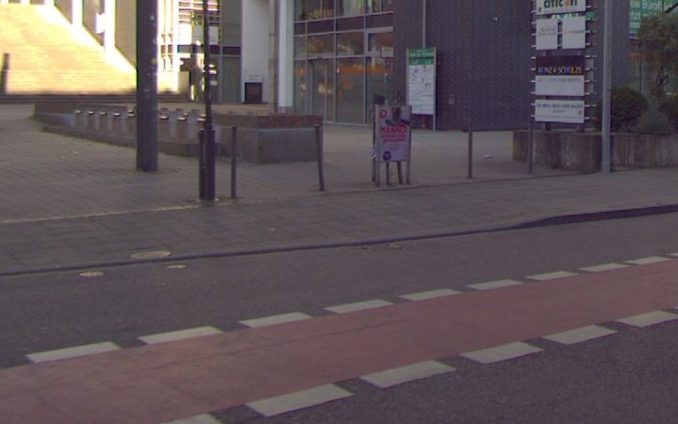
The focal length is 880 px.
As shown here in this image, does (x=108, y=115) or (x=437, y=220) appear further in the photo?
(x=108, y=115)

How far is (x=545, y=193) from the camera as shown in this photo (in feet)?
43.7

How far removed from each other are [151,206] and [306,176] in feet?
11.6

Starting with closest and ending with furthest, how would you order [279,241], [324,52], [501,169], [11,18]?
[279,241] < [501,169] < [324,52] < [11,18]

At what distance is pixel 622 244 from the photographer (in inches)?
372

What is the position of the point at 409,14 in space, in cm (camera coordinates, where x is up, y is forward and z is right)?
(576, 2626, 214)

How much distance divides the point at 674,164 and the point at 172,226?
10.8 metres

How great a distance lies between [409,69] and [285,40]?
26.0ft

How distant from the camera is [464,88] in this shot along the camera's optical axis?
24416 mm

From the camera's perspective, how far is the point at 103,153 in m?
17.7

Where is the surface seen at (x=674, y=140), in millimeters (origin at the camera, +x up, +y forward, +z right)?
(1377, 17438, 6958)

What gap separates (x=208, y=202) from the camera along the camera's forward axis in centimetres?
1213

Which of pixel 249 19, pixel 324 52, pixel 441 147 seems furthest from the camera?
pixel 249 19

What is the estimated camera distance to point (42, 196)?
504 inches

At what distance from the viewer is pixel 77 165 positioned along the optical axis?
633 inches

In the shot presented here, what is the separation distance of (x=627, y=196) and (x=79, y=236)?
789cm

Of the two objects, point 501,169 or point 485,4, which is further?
point 485,4

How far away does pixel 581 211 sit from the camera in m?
12.0

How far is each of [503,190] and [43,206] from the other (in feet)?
21.2

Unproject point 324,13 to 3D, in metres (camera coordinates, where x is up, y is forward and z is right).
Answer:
(6.71, 30.72, -0.50)

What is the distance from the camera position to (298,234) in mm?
10572

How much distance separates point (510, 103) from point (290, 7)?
35.8ft
